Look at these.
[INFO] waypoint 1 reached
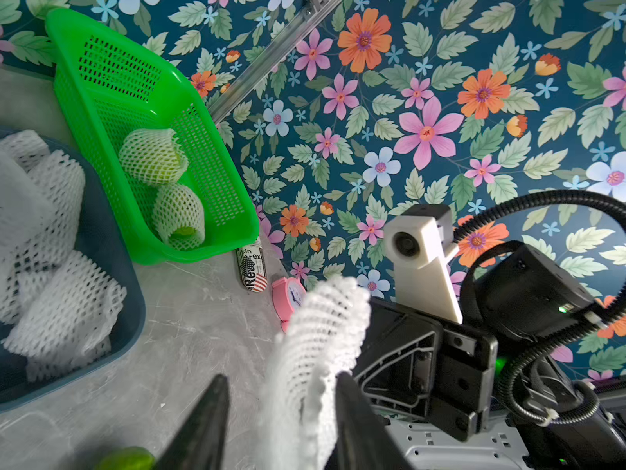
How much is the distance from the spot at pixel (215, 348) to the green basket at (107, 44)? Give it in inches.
About 19.2 inches

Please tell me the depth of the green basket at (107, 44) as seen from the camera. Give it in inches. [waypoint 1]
About 15.1 inches

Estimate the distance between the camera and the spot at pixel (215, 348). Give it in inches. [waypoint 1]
About 16.7 inches

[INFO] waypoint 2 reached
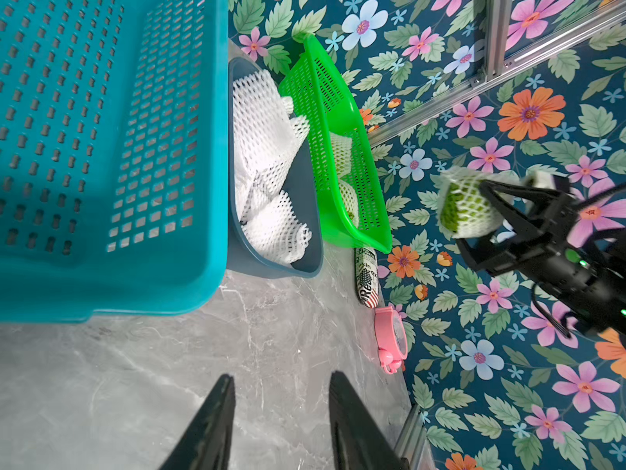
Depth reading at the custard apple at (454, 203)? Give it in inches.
About 14.7 inches

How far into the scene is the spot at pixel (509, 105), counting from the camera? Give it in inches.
About 27.4 inches

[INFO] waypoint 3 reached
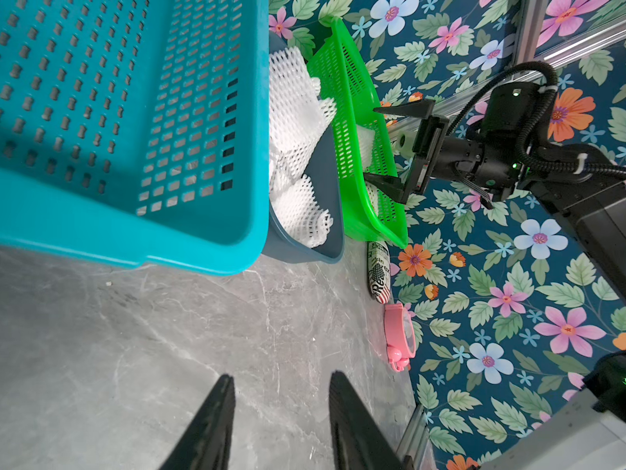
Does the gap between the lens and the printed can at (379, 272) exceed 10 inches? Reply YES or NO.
YES

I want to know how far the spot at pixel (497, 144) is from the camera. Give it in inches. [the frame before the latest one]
About 27.6 inches

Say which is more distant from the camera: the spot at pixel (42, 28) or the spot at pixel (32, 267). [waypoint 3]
The spot at pixel (42, 28)

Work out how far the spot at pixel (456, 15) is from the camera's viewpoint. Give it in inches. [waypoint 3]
About 20.8 inches

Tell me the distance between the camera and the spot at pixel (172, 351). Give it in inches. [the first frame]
About 14.0 inches

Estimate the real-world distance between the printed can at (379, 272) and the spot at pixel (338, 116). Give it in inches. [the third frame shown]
About 12.6 inches

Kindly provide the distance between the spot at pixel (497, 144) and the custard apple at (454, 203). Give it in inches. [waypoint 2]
About 17.9 inches

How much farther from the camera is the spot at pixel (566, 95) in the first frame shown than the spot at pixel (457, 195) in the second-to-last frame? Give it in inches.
7.0 inches

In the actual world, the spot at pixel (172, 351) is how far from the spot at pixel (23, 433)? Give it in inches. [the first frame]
About 6.3 inches

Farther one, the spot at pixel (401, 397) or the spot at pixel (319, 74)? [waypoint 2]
The spot at pixel (401, 397)

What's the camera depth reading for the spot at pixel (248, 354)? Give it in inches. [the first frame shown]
About 18.9 inches

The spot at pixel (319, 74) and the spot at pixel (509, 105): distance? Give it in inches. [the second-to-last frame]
About 19.2 inches

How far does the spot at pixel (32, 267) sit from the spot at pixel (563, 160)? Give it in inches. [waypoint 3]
About 19.3 inches

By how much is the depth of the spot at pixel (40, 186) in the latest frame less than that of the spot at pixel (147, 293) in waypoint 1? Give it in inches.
11.8 inches

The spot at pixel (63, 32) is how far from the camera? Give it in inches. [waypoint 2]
About 7.6 inches

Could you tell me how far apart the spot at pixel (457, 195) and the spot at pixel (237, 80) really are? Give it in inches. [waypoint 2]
About 12.4 inches

